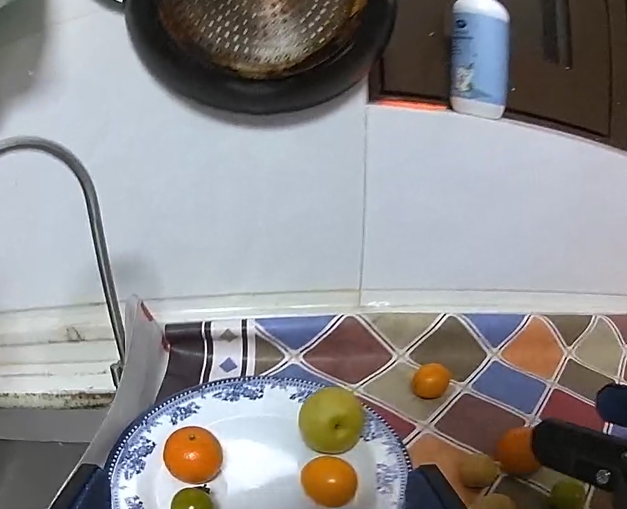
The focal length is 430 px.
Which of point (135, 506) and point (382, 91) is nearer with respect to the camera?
point (135, 506)

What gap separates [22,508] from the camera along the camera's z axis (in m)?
0.238

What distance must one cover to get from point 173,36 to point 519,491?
1.433 ft

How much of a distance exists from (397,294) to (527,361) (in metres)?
0.167

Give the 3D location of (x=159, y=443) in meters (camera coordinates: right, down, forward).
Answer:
(-0.117, 0.141, 0.287)

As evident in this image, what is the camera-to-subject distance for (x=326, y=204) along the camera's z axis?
408 millimetres

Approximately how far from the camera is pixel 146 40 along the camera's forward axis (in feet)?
1.024

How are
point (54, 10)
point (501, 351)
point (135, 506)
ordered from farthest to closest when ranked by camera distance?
point (501, 351), point (54, 10), point (135, 506)

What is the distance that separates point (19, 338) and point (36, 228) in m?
0.131

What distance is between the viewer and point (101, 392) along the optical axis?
366mm

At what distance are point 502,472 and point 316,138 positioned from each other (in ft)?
1.054

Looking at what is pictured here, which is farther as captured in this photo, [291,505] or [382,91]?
[382,91]

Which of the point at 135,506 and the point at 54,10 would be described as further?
the point at 54,10

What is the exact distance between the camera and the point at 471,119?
1.297ft

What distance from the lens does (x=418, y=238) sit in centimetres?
43.0

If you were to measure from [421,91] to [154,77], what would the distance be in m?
0.275

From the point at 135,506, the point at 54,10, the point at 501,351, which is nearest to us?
the point at 135,506

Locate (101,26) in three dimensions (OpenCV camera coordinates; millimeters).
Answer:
(-179, -222, 322)

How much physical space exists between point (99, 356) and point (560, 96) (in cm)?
63.5

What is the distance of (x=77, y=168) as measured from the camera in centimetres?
26.9

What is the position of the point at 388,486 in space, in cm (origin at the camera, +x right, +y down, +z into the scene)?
(5.5, 15.2, 25.5)

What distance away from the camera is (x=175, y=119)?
36.4cm

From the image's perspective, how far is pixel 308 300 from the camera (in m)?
0.437
